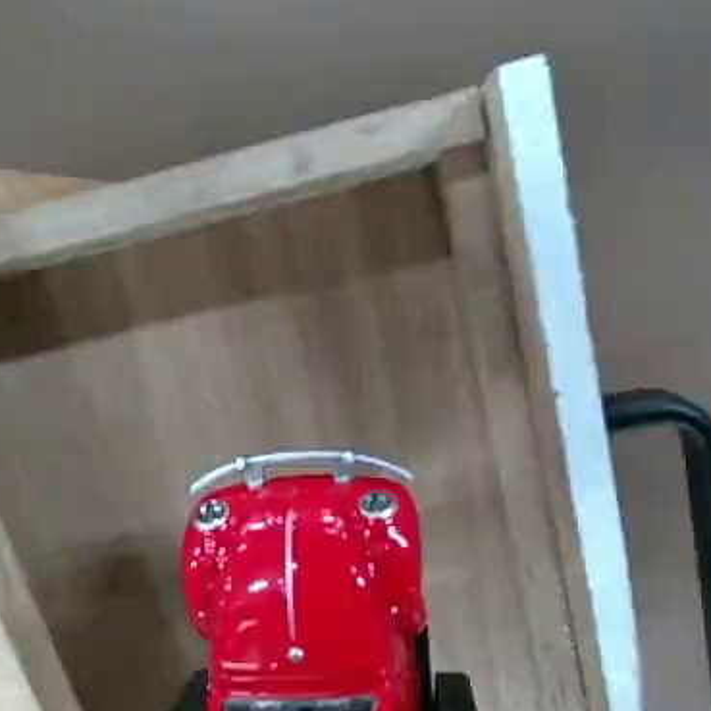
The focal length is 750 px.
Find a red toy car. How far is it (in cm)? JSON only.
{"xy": [299, 561], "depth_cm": 12.5}
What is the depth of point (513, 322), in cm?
17.7
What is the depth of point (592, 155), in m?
0.297
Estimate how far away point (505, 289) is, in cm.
17.4
